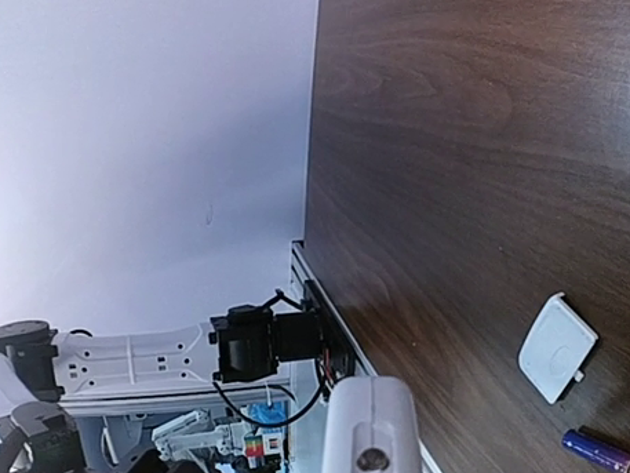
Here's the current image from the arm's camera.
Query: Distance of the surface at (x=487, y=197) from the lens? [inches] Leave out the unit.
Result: 10.3
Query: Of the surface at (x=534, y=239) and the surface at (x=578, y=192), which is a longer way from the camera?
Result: surface at (x=534, y=239)
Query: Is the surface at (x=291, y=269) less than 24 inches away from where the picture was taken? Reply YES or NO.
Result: NO
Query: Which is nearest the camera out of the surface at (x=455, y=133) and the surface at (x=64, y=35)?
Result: surface at (x=455, y=133)
